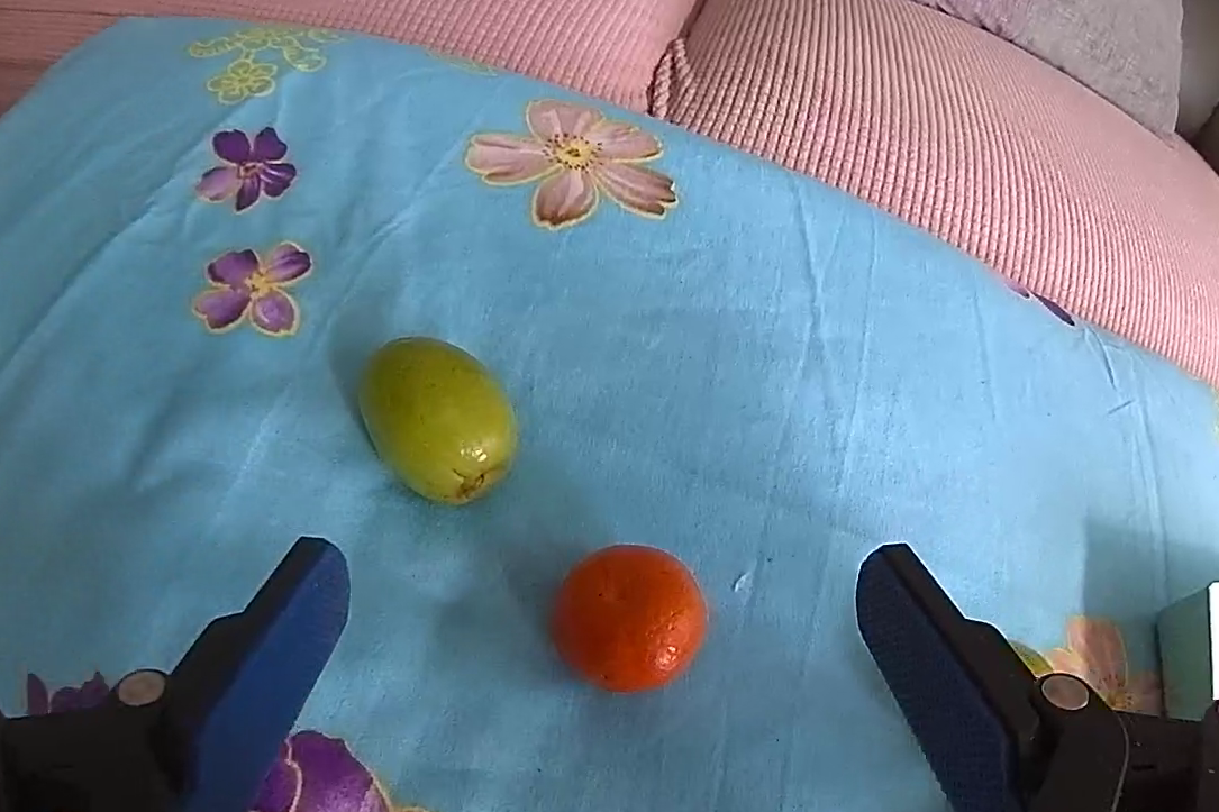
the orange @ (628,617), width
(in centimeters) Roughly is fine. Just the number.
4
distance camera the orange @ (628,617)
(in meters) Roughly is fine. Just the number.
0.16
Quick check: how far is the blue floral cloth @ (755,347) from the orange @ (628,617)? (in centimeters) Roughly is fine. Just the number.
12
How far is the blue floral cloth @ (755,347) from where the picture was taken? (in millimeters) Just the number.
247
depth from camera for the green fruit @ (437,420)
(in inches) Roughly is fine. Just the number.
7
